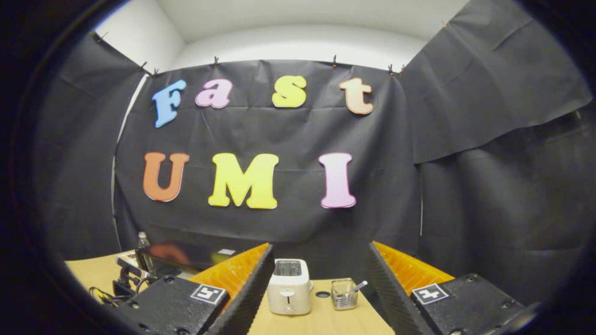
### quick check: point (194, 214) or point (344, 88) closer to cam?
Point (194, 214) is closest.

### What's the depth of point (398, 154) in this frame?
Point (398, 154) sits about 97.9 cm away.

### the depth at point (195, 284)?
It's roughly 7.1 cm from the lens.

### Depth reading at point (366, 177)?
Estimated at 96.6 cm.

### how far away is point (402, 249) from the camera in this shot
Roughly 83.4 cm from the viewpoint.

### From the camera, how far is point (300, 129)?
Roughly 105.7 cm from the viewpoint.

